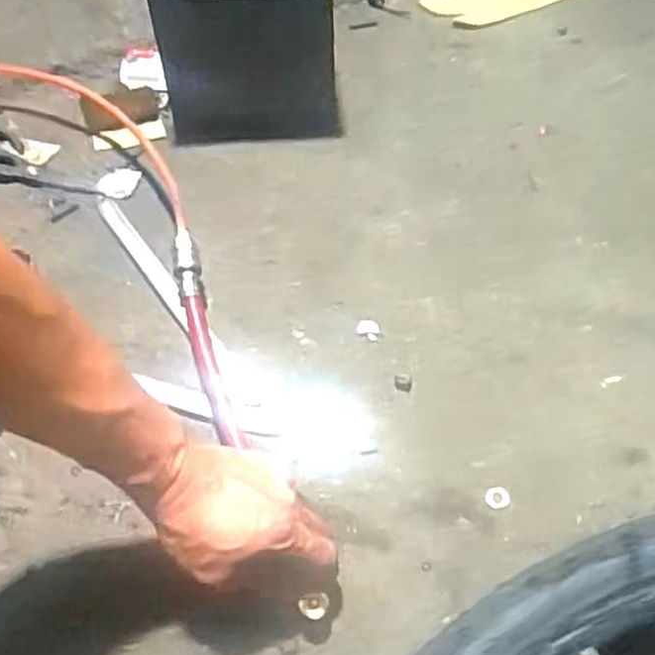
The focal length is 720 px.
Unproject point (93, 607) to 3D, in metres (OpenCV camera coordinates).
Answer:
(-0.151, 0.182, 0.500)

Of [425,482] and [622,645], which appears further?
[425,482]

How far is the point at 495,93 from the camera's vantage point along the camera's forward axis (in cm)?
85.9

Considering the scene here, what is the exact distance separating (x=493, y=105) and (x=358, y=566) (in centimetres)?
57.0

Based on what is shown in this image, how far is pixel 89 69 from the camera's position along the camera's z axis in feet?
3.02

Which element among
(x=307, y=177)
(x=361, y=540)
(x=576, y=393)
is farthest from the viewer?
(x=307, y=177)

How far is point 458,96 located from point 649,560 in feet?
1.97

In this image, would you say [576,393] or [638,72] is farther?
[638,72]

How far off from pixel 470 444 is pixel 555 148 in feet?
1.30

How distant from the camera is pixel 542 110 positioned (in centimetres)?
81.8

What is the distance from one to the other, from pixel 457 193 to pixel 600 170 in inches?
6.34

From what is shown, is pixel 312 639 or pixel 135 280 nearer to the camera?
pixel 312 639

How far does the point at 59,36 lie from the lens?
3.158 ft

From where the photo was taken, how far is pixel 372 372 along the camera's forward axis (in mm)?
607

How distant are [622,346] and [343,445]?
262mm

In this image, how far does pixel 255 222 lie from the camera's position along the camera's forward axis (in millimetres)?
721

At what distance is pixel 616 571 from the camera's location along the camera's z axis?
0.44 m

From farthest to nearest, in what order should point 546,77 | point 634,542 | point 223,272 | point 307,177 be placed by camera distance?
point 546,77, point 307,177, point 223,272, point 634,542

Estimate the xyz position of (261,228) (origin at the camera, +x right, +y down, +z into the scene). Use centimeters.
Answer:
(-6.3, -9.8, 71.6)

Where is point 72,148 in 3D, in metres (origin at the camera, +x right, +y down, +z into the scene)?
(-0.275, -0.196, 0.815)

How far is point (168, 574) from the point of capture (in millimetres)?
509

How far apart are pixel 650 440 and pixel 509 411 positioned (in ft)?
0.38

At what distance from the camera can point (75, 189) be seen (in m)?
0.77
